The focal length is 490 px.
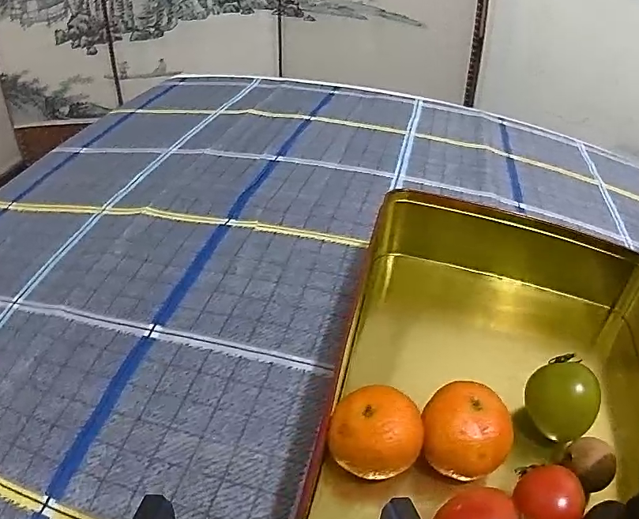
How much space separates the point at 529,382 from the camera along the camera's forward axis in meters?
0.203

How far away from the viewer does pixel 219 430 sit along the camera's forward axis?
19.9 cm

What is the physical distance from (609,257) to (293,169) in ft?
0.820

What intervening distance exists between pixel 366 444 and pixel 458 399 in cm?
4.2

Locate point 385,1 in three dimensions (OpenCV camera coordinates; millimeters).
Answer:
(143, -537, 893)

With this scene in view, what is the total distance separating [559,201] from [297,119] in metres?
0.269

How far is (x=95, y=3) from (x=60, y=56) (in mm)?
228

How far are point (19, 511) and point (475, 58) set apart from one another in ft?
3.062

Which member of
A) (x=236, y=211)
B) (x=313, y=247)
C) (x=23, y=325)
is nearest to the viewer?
(x=23, y=325)

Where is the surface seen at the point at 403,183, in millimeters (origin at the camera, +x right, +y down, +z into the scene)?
(68, -63, 390)

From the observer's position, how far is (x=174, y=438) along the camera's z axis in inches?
7.62

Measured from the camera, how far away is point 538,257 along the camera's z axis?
10.96 inches

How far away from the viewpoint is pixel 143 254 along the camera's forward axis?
0.988 feet

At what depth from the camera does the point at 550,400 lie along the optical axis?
0.190m

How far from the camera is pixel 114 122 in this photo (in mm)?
508

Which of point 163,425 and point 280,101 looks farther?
point 280,101

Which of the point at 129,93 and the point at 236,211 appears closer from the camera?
the point at 236,211

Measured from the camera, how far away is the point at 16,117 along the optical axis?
4.702 ft

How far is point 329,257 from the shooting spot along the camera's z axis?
0.995ft

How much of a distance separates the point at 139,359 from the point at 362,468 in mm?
127

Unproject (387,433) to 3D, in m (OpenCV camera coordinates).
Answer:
(0.026, 0.063, 0.168)

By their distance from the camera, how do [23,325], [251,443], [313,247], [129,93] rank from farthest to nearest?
[129,93] → [313,247] → [23,325] → [251,443]

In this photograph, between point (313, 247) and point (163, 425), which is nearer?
point (163, 425)
